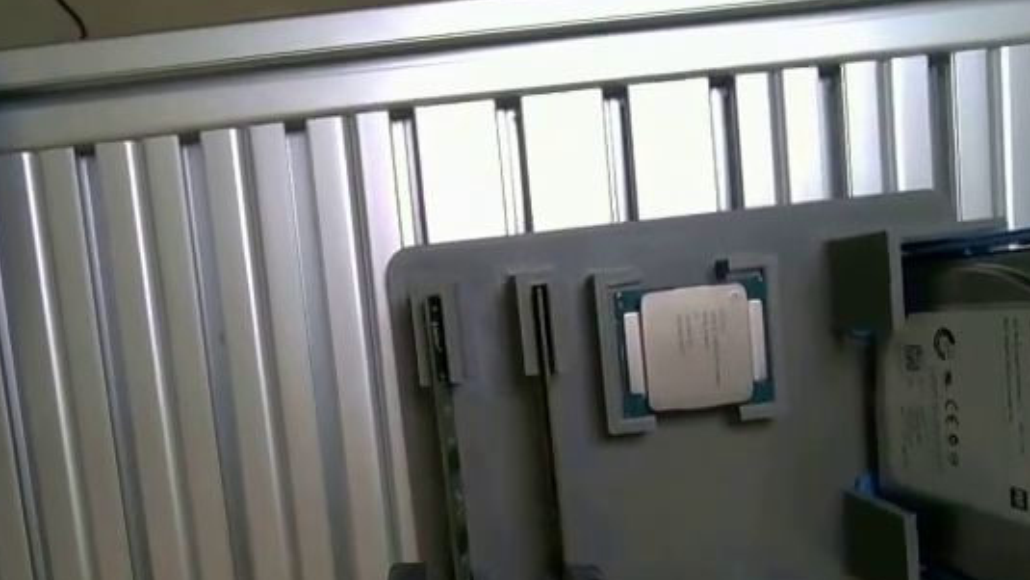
The distance between the lens and the processor chip seen at [694, 328] is 26.4 cm.
The real-world width of the processor chip seen at [694, 328] is close to 3.8 cm.
